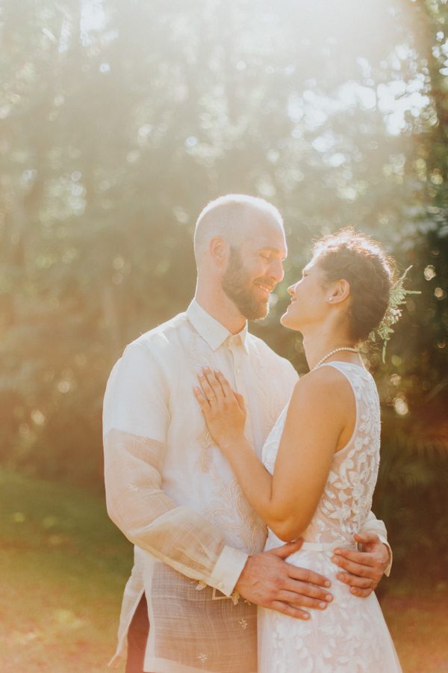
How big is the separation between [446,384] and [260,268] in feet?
17.9

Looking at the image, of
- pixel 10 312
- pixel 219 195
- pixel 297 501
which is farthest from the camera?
pixel 10 312

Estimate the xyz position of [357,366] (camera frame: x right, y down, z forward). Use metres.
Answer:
(0.46, 0.11, 2.65)

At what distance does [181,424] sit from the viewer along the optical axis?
2.74 m

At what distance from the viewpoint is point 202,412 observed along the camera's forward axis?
277cm

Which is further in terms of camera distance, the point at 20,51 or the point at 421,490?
the point at 20,51

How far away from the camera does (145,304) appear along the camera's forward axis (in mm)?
11133

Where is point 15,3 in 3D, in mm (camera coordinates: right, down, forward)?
(-2491, -3970, 9078)

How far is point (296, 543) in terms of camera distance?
2572mm

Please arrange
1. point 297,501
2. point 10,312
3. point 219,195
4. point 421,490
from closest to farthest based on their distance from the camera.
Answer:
1. point 297,501
2. point 421,490
3. point 219,195
4. point 10,312

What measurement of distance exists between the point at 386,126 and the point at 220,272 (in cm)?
716

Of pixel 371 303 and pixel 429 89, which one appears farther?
pixel 429 89

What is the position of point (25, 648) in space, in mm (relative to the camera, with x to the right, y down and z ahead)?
(-1763, 2773, 6766)

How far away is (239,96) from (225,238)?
1137cm

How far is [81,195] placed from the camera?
1395cm

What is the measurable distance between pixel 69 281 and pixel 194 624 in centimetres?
951

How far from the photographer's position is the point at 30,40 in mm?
9859

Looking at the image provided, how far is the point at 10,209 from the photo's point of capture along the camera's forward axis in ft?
50.1

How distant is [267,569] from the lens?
2.54 meters

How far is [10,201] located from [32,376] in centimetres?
424

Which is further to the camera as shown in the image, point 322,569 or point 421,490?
point 421,490

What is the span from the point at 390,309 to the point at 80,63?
37.8ft

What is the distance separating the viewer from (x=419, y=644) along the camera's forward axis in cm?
697
